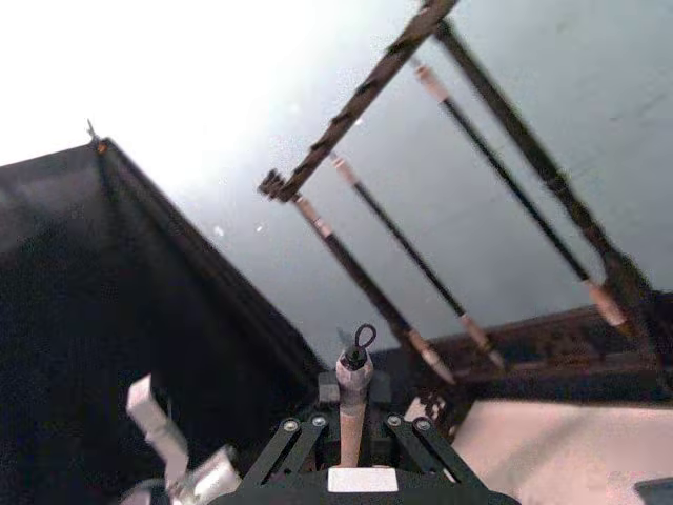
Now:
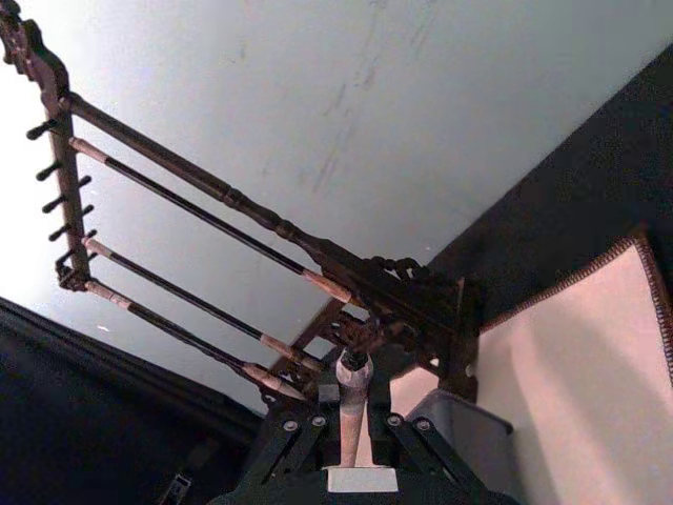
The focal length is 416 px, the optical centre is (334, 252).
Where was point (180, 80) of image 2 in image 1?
[468, 32]
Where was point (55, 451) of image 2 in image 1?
[147, 322]
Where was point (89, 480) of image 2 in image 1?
[167, 358]
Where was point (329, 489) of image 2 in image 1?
on the gripper
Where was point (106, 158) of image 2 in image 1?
[445, 99]
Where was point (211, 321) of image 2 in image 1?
[333, 265]
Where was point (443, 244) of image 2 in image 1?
hidden
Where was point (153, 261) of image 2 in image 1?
[311, 191]
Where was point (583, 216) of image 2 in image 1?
out of view
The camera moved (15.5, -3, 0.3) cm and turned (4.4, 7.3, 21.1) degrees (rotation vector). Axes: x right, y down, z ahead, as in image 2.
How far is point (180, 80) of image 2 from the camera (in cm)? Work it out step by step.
Match in image 1: (468, 32)
Lens distortion: small
With the camera's turn undone = (468, 32) rotated by (-4.4, -7.3, -21.1) degrees = (332, 53)
Disparity in x = 332 - 180 = 152 px
Pixels from centre = 332 - 334 = -2 px
Depth = (focal length * move right - pixels from centre * move ahead) / disparity = (416 * 15.5 - (-2) * 0.3) / 152 = (6448 - (-0.6)) / 152 = 6448.6 / 152 = 42.4 cm
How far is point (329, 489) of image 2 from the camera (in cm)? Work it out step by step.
Match in image 1: it moves with the camera, so can't triangulate
Estimated depth: about 9.4 cm
